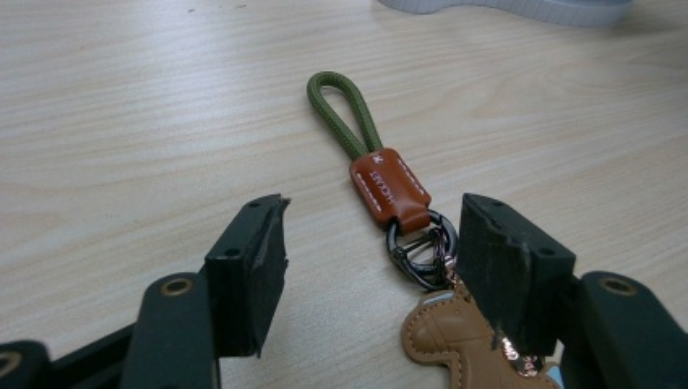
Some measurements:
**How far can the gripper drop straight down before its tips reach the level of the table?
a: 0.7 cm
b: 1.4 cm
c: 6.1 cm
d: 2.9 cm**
d

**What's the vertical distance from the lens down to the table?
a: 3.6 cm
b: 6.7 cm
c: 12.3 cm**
c

